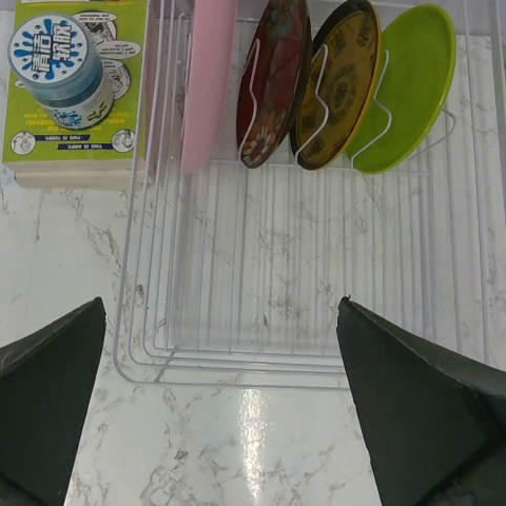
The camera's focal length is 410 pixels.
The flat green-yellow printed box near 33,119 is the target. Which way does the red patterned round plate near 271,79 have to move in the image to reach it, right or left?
left
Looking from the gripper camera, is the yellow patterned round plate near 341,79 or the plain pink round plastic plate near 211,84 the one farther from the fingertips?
yellow patterned round plate
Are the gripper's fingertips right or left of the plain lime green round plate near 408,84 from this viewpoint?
left
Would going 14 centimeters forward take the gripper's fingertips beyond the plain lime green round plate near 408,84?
No.
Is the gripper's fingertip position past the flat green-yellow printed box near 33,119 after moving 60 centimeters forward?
Yes.
